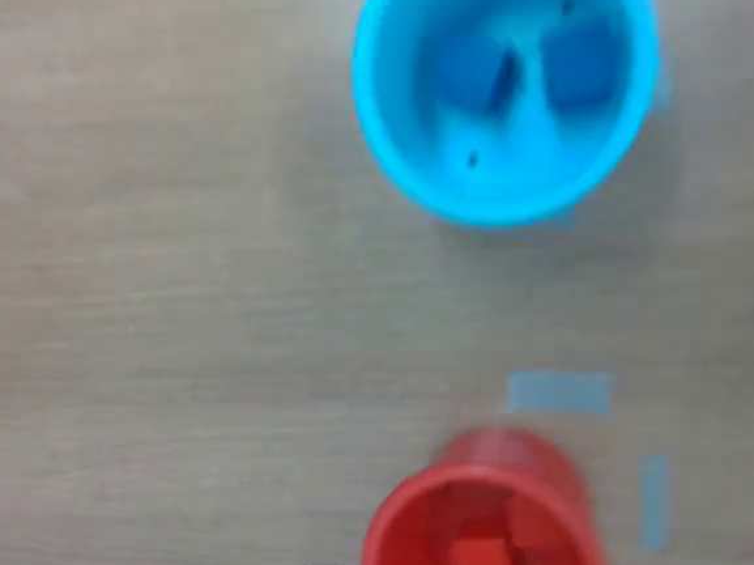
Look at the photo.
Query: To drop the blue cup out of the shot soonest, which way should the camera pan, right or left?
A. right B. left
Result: B
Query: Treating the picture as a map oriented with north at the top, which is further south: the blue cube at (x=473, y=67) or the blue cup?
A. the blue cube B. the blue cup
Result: B
